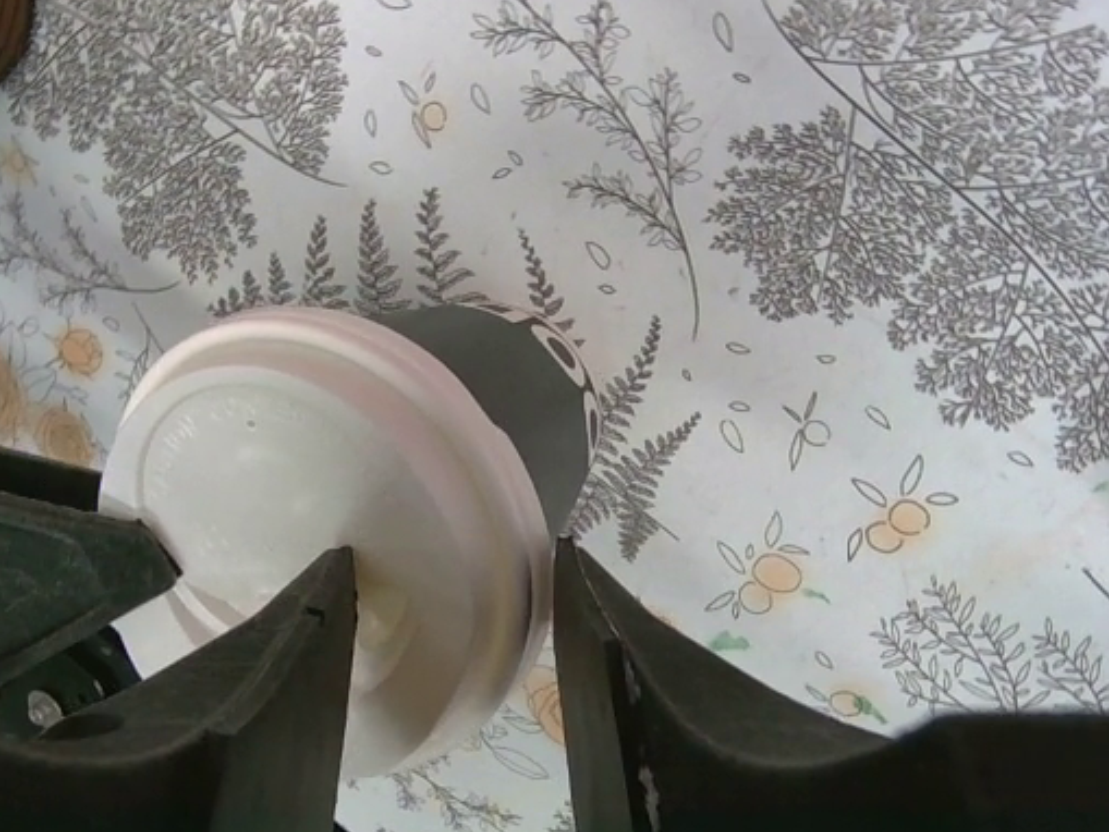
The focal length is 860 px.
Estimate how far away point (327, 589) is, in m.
0.120
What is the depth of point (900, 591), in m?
0.224
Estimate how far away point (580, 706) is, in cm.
10.9
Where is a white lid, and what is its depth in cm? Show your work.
Location: (297, 434)
Endpoints: (162, 360), (516, 680)
Size in pixels = sqrt((516 - 162)^2 + (680 - 360)^2) = 477 px
Physical size ≈ 8.2 cm
Depth = focal length * physical size / size in pixels = 860 * 8.2 / 477 = 14.8 cm
